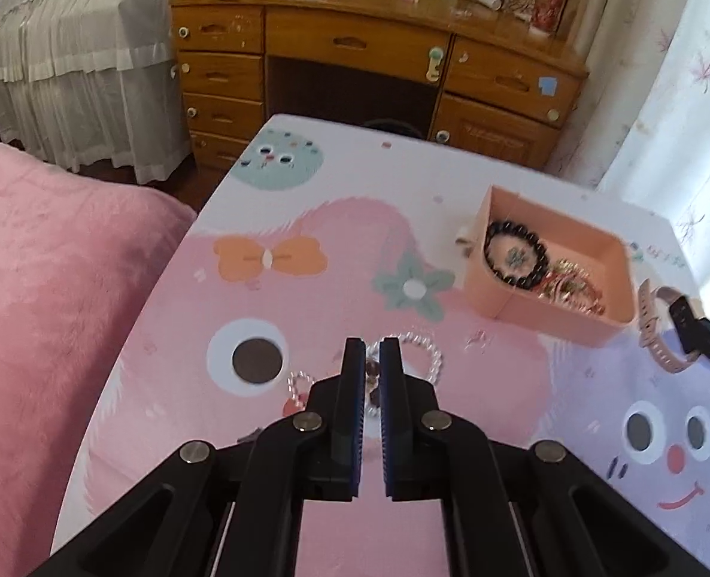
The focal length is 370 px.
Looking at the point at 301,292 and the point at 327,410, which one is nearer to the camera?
the point at 327,410

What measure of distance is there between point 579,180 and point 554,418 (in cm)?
62.6

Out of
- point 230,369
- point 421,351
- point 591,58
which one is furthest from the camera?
point 591,58

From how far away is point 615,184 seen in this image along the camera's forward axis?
1.734 ft

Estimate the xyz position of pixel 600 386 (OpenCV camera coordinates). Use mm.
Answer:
(233, 102, 289)

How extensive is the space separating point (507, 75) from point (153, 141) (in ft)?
3.92

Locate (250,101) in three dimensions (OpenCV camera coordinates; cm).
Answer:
(-33.1, -56.6, 99.6)

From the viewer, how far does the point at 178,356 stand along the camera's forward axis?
28.1cm

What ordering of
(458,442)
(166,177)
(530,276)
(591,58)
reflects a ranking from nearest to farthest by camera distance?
1. (458,442)
2. (530,276)
3. (591,58)
4. (166,177)

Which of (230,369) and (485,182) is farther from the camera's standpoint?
(485,182)

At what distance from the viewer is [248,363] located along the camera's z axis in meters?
0.29

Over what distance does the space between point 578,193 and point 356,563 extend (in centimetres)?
52.3

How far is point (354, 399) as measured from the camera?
83mm

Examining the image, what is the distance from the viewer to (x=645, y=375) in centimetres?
29.4

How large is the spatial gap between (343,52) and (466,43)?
0.32m

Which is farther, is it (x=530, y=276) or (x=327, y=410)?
(x=530, y=276)

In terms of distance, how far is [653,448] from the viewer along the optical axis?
249mm

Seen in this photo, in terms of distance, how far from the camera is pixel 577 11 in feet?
2.34

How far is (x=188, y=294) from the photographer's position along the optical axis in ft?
1.03

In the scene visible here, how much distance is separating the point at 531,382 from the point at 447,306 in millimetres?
105

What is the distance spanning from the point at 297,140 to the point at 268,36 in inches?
24.42

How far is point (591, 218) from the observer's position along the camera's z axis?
423 millimetres

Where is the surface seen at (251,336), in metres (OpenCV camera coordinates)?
(-0.087, 0.041, 0.300)
